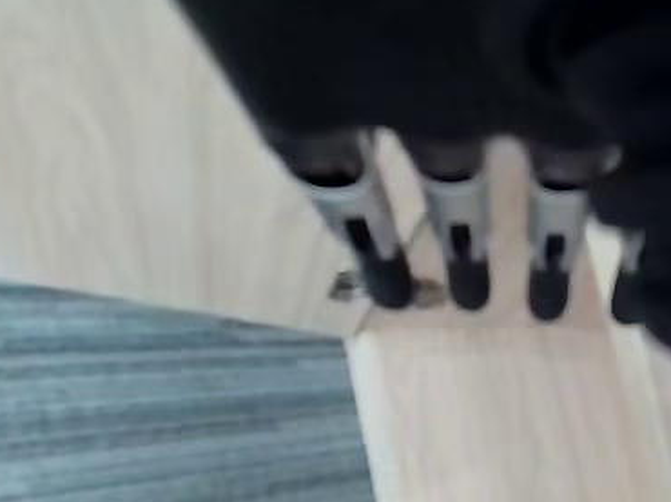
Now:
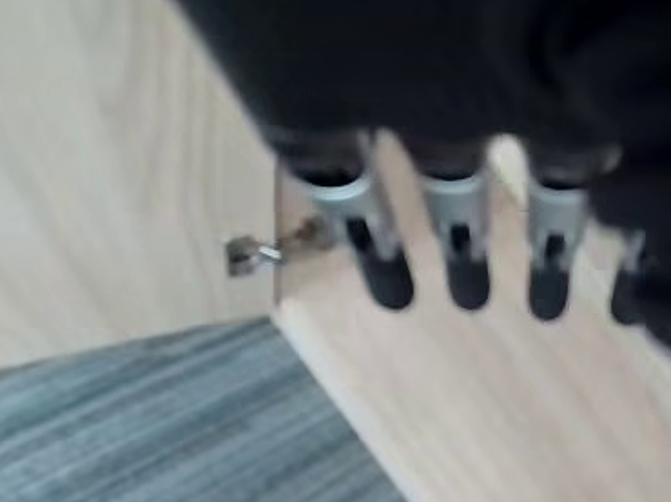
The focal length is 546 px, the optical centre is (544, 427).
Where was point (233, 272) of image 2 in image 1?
[332, 295]
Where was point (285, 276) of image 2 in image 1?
[376, 314]
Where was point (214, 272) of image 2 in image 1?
[317, 288]
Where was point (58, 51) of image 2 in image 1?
hidden
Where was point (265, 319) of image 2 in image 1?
[339, 342]
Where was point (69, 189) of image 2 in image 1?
[236, 181]
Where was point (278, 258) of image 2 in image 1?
hidden
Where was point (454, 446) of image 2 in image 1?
out of view
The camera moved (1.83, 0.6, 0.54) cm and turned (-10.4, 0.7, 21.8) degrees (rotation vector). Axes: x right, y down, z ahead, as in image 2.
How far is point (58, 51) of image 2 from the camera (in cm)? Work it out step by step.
Same point in image 1: hidden, so can't triangulate
Estimated depth ≈ 23.9 cm
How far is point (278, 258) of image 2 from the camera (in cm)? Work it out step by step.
Same point in image 1: hidden, so can't triangulate
Estimated depth ≈ 47.5 cm
